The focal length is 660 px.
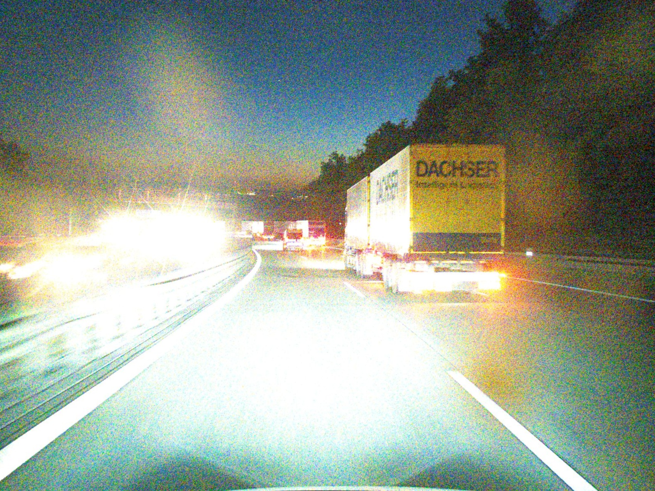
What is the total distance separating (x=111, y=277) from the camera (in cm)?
959

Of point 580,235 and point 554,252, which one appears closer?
point 580,235

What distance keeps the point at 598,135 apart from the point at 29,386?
40813 millimetres

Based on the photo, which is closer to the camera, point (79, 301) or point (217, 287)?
point (79, 301)

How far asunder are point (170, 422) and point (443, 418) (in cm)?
238

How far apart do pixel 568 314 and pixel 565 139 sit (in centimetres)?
3609

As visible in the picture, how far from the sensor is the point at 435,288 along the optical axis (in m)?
16.3

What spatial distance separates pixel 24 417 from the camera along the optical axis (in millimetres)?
5570

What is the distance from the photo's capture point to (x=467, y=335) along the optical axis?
11.1 m

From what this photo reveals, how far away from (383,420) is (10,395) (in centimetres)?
372

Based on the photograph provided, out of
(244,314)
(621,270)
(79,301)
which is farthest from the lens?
(621,270)

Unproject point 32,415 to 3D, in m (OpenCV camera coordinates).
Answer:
(-2.55, 1.41, 5.71)

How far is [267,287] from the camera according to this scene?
23163mm

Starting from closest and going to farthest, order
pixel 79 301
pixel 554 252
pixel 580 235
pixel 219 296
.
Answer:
pixel 79 301 < pixel 219 296 < pixel 580 235 < pixel 554 252

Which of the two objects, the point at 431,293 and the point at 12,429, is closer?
the point at 12,429

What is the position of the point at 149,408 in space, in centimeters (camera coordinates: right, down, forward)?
(-166, 145, 614)

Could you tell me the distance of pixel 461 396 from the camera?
6.71 m

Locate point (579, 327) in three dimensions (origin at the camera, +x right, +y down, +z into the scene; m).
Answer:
(4.63, 1.43, 12.17)

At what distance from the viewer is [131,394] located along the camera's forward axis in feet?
22.1

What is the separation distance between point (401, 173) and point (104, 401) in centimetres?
1307

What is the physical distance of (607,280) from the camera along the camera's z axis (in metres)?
26.4

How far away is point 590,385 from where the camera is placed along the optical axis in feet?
23.8

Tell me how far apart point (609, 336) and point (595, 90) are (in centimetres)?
3911
